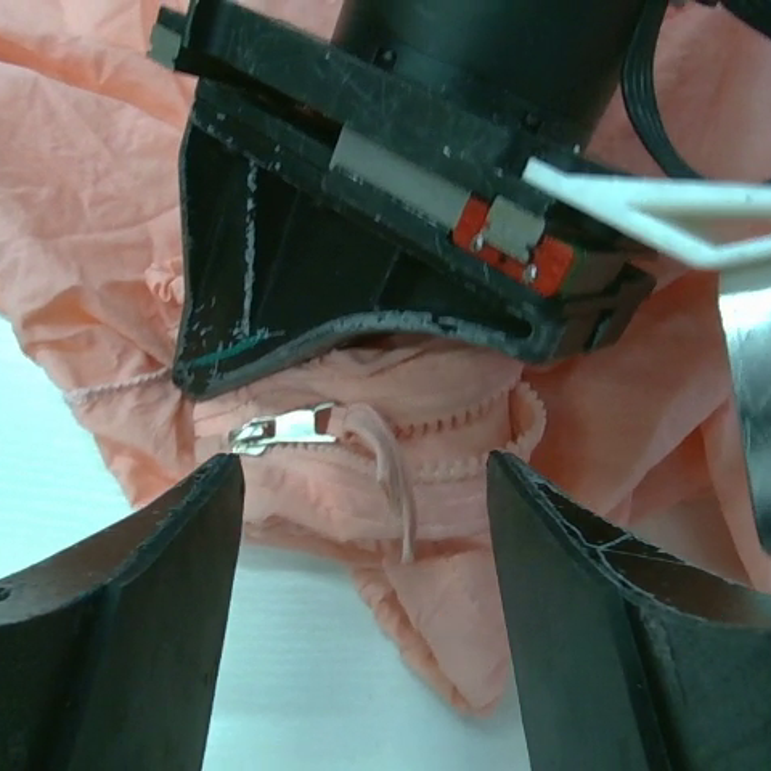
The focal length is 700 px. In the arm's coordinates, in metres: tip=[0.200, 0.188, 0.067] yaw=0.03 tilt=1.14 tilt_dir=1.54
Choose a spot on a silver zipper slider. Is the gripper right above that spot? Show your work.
Silver zipper slider: pixel (296, 426)
Where the gripper would land: (351, 479)
Error right in the picture ≈ -0.014 m
Error up in the picture ≈ 0.014 m
Picture right, in the arm's axes = (cos(yaw), sin(yaw)) = (cos(0.03), sin(0.03)) = (1.000, 0.030)
Picture up, in the arm's axes = (-sin(yaw), cos(yaw)) = (-0.030, 1.000)
Move = error right × picture right + error up × picture up = -0.014 × (1.000, 0.030) + 0.014 × (-0.030, 1.000) = (-0.014, 0.014) m
Goal = tip + move = (0.200, 0.188) + (-0.014, 0.014) = (0.186, 0.202) m
Distance to move = √((-0.014)² + 0.014²) = 0.01980 m
Lined up (within 0.02 m)? 0.01980 < 0.02, so yes
